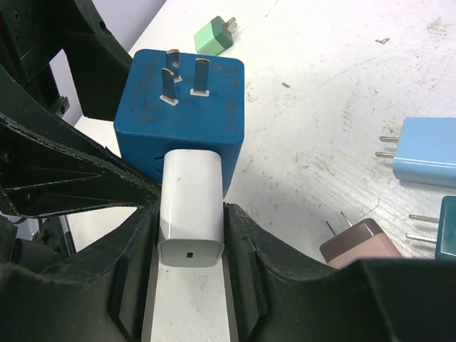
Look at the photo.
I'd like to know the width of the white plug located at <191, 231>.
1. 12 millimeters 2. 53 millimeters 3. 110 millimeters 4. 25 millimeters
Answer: 4.
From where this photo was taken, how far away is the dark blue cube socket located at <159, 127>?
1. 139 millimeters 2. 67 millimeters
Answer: 1.
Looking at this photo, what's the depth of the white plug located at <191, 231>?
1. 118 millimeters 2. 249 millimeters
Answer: 1.
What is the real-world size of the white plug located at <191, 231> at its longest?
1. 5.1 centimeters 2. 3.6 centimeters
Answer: 1.
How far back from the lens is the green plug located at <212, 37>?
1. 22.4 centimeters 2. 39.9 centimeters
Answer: 2.
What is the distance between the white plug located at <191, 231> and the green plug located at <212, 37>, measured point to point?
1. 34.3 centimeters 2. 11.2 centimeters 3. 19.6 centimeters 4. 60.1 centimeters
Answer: 1.
